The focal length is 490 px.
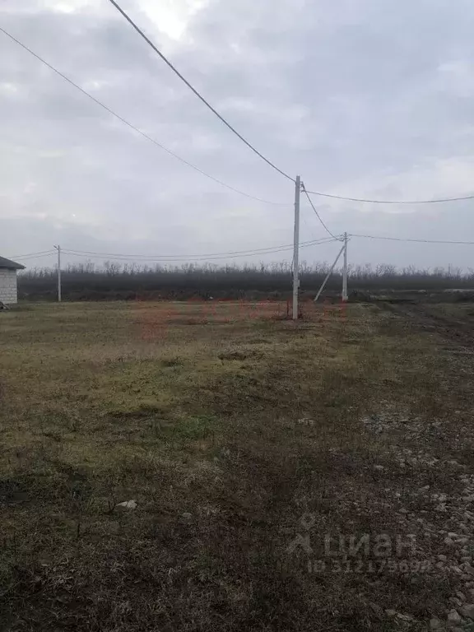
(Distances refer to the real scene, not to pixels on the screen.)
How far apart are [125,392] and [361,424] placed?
10.7 feet

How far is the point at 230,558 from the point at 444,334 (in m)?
15.5

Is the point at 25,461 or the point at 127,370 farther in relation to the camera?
the point at 127,370

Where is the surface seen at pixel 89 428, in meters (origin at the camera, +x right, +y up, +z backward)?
(-1.59, -1.21, -5.23)

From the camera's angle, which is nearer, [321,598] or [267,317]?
[321,598]

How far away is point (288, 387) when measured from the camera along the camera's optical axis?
7957mm

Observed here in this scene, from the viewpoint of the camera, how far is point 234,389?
735 centimetres

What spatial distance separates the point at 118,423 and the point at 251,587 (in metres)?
3.22

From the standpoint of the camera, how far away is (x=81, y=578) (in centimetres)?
255

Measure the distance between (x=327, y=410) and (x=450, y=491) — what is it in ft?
8.90

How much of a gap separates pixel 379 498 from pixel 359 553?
906mm

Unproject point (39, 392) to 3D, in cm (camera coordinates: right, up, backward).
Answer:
(-279, -108, -690)

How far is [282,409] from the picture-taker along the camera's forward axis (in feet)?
21.8

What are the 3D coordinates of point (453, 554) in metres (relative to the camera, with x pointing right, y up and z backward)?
(1.37, -1.50, -3.07)

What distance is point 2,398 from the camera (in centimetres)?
643

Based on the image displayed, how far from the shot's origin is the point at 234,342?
42.9 ft

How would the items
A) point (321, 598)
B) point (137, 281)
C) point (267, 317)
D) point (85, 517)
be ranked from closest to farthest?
point (321, 598) → point (85, 517) → point (267, 317) → point (137, 281)

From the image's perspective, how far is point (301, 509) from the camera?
3.61 metres

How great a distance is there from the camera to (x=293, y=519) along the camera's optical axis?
135 inches

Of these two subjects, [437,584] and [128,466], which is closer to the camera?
[437,584]

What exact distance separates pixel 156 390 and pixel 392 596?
4860 mm

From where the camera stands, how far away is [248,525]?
332 centimetres

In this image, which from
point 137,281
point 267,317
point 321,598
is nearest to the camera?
point 321,598
